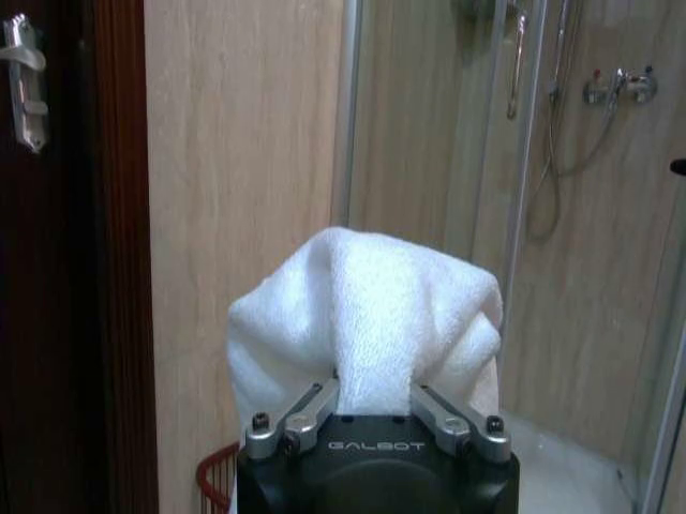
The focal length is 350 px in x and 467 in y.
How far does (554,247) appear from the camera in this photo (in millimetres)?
1330

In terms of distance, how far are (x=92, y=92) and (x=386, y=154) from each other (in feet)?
2.070

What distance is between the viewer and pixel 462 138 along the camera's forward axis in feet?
4.850

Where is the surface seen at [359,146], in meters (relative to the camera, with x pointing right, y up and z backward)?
(0.032, 0.227, -0.915)

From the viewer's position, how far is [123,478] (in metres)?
0.598

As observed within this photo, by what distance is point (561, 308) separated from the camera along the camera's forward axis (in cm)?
132.9

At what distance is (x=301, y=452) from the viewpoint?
128 millimetres

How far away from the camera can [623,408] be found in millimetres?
1244

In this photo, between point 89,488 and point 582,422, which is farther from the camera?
point 582,422

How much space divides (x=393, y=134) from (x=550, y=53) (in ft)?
2.152

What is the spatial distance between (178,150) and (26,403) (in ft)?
1.297

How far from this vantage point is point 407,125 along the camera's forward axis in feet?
3.006

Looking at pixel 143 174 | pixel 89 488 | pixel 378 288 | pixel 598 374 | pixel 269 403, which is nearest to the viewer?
pixel 378 288

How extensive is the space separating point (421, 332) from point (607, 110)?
4.574 ft

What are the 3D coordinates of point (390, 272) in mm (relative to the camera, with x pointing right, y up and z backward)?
(24, -5, -196)

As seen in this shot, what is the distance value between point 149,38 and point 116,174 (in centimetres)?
17.1

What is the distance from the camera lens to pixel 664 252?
113.4 cm

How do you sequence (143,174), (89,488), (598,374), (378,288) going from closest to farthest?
(378,288), (143,174), (89,488), (598,374)

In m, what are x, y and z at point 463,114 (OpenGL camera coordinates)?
(0.483, 0.459, -1.446)

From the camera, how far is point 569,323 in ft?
4.323

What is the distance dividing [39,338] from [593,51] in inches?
64.40

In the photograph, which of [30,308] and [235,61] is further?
[235,61]

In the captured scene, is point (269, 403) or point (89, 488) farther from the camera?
point (89, 488)
